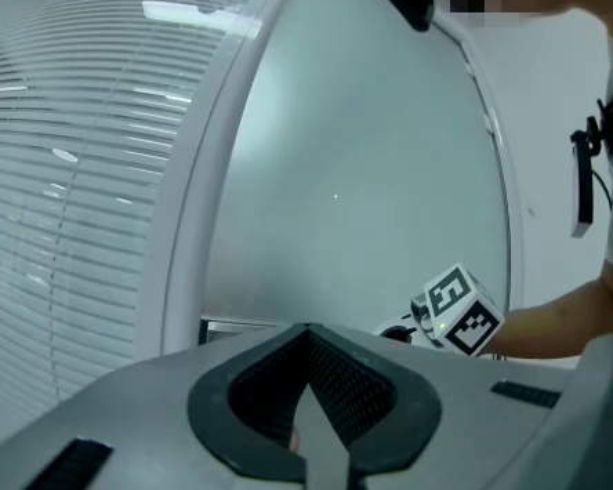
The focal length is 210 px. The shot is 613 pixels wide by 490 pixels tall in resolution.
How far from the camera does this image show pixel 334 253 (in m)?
0.35

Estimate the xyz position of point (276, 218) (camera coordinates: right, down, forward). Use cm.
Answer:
(-4.6, -4.1, 31.8)

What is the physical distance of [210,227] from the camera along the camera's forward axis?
23.6 cm

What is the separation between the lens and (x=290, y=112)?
1.082 feet

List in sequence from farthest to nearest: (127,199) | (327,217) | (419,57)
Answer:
(419,57)
(327,217)
(127,199)

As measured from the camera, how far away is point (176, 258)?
0.22m

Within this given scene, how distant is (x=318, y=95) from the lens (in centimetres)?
35.0

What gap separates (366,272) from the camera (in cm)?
37.4

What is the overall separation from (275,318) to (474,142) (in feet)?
2.56

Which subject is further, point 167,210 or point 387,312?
point 387,312

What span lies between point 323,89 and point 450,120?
1.426 feet

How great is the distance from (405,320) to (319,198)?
0.23m

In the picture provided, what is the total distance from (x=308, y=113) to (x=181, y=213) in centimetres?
28.3

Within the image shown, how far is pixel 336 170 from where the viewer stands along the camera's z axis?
1.171 ft

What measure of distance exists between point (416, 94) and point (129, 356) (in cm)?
81.8

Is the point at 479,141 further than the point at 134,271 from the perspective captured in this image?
Yes

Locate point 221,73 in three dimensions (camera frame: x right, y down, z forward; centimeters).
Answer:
(-12.7, -25.6, 23.9)

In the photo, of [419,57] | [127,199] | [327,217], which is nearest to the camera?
[127,199]

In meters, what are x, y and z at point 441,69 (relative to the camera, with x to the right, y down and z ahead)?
(0.490, -0.612, 0.519)

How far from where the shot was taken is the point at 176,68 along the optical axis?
0.732ft

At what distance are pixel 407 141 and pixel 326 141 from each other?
219 mm

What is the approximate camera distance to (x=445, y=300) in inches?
8.55

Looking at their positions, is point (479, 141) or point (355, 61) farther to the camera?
point (479, 141)
